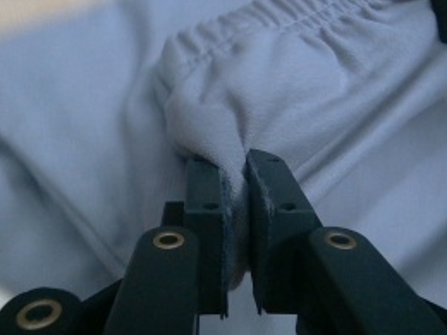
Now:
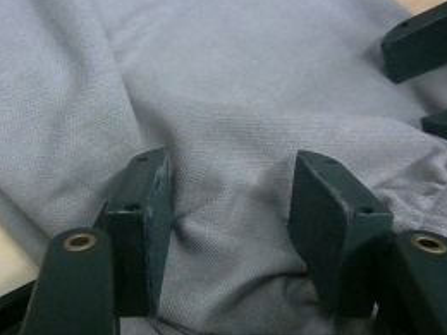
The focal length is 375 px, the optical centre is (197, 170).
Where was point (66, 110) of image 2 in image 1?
[117, 146]
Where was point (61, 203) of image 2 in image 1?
[113, 214]
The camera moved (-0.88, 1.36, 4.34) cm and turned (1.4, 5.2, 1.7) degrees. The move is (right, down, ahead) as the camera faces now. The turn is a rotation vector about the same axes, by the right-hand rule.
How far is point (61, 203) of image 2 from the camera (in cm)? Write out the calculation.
In image 1: (113, 214)
Lens distortion: small
Without the rotation = (113, 214) rotated by (-1.4, -5.2, -1.7) degrees = (78, 228)
Shift in y = 228 - 203 = 25 px
Pixels from centre = 228 - 170 = 58 px
Depth = (focal length * move down - pixels from centre * move ahead) / shift = (375 * 1.36 - 58 * 4.34) / 25 = (510 - 251.72) / 25 = 258.28 / 25 = 10.3 cm
